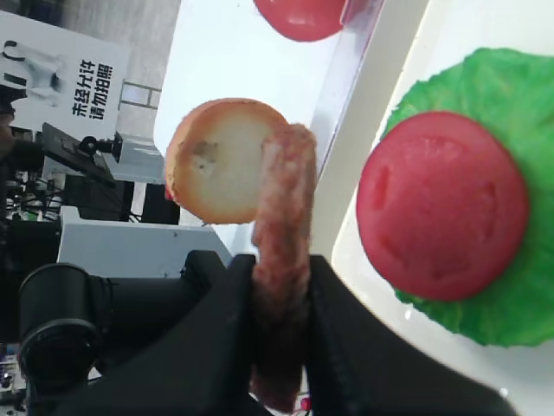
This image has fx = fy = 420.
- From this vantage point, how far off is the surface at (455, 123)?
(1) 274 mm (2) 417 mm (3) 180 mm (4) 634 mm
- (3) 180 mm
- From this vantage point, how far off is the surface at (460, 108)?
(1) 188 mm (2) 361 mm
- (1) 188 mm
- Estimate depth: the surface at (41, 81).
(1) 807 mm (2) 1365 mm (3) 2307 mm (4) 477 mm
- (3) 2307 mm
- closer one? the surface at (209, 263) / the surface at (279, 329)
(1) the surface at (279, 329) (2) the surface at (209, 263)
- (1) the surface at (279, 329)
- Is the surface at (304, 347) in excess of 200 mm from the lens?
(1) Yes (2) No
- (2) No
